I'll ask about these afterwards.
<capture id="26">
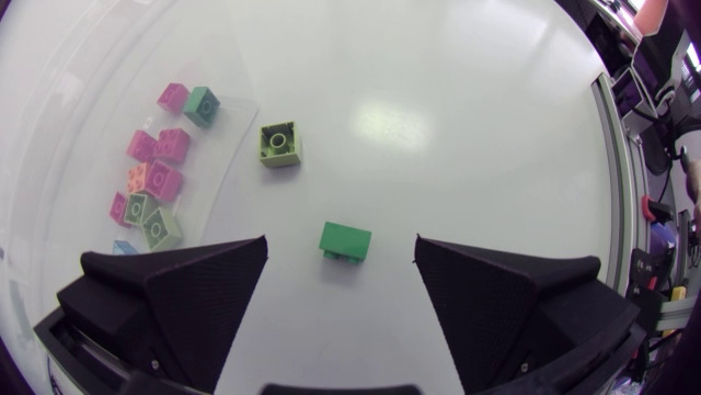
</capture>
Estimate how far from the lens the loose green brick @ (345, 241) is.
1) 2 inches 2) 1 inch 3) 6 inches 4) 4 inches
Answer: 3)
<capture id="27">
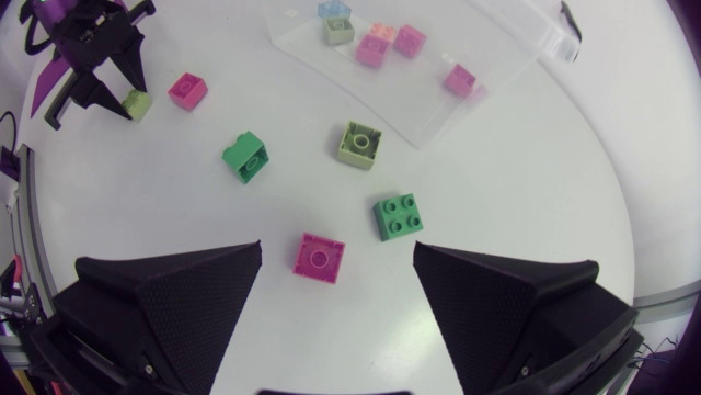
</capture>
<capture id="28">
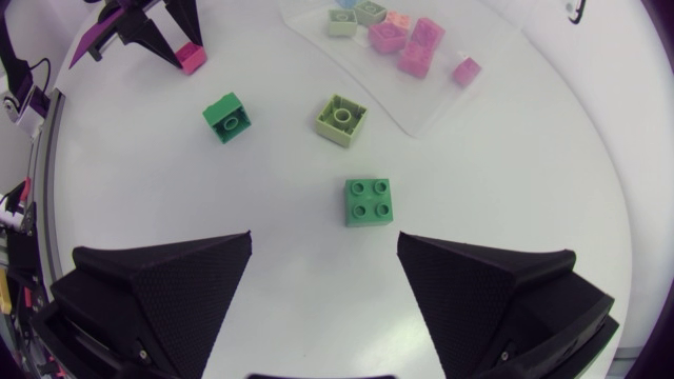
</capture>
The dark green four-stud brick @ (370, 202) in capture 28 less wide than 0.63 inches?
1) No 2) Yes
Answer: 1)
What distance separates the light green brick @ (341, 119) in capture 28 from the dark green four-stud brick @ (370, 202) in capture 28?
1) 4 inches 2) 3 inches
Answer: 2)
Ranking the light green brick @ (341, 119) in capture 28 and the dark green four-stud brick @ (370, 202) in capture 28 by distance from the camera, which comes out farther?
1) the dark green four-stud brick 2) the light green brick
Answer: 2)
